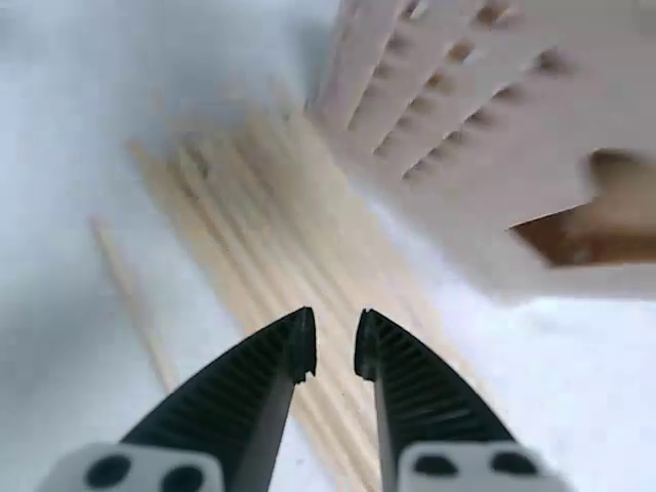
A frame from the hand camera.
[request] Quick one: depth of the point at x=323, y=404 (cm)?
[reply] 21.1 cm
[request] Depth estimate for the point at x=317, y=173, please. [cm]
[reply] 22.9 cm
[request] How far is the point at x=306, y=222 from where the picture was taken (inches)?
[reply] 8.8 in
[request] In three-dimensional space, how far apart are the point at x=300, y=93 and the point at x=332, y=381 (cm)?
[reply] 14.4 cm
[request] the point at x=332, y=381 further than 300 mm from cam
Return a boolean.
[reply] false
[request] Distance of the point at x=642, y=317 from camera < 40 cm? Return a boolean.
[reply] true
